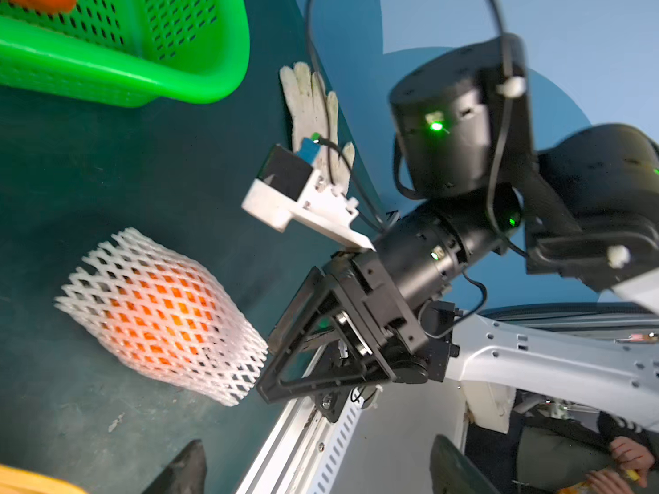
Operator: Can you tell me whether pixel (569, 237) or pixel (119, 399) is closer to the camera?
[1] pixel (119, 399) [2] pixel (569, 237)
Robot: [2]
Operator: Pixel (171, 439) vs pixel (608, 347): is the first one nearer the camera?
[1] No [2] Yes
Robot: [2]
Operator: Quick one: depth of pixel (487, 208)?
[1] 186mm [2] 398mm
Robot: [1]
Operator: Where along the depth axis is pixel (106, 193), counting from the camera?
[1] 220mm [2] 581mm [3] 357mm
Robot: [1]
